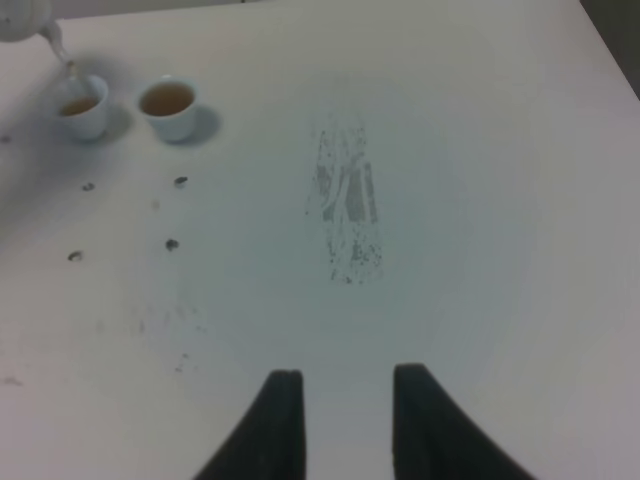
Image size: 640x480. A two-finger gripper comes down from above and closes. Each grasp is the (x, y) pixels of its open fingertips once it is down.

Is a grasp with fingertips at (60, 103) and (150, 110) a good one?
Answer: No

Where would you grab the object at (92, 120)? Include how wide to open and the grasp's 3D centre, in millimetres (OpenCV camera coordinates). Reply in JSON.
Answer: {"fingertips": [[43, 135], [128, 106]], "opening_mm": 75, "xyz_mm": [-203, -108, 534]}

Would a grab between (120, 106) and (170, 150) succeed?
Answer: No

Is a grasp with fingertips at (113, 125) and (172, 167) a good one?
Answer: No

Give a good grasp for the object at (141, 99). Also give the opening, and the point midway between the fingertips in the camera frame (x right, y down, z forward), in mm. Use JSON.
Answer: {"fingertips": [[131, 133], [216, 112]], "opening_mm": 75, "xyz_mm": [-126, -106, 531]}

